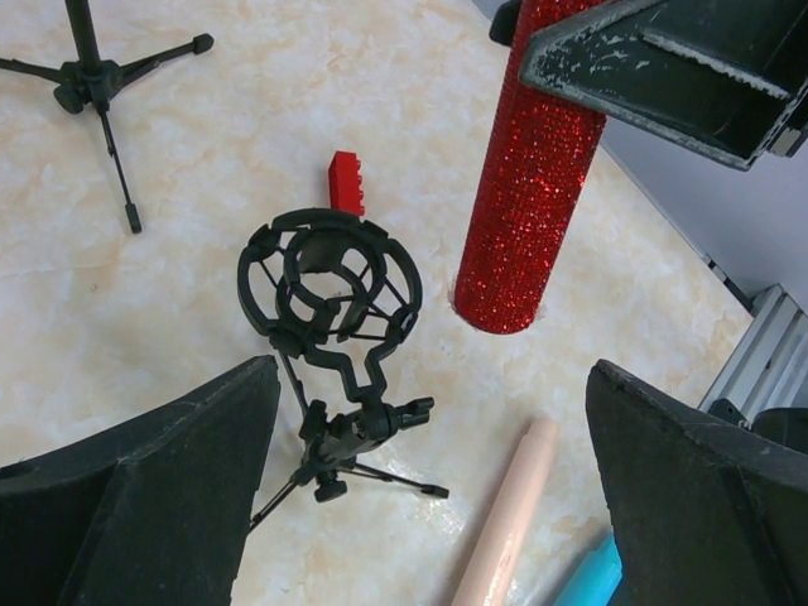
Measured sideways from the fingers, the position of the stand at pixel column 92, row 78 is 26 centimetres left.
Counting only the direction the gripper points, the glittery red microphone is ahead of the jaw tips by 8 centimetres.
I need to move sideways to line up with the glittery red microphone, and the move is 4 centimetres right.
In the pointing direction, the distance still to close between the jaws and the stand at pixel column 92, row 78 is 32 centimetres.
